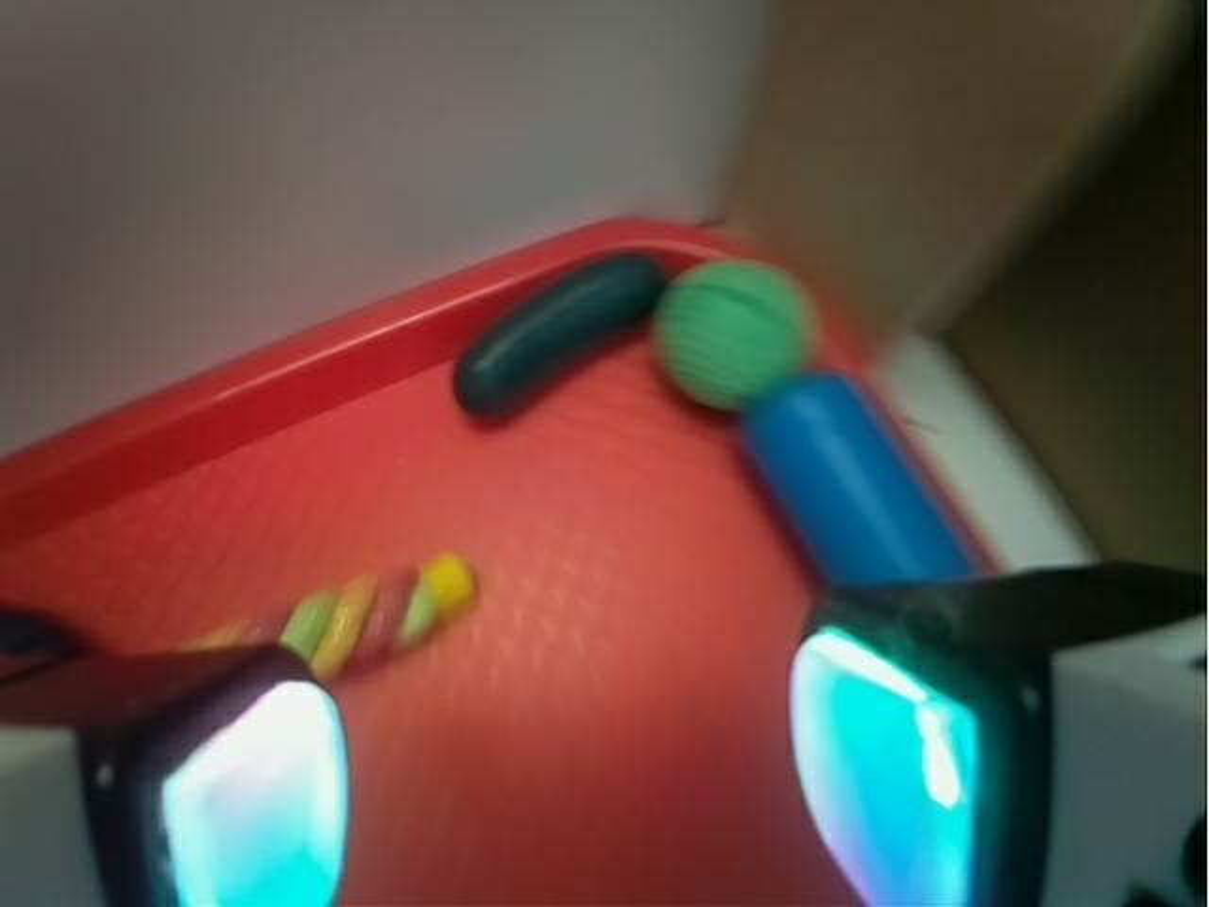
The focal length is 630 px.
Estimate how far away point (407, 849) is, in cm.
13.7
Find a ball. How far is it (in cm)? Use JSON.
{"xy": [732, 320], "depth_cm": 15.0}
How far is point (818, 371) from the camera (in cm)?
15.9
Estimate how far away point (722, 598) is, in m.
0.16
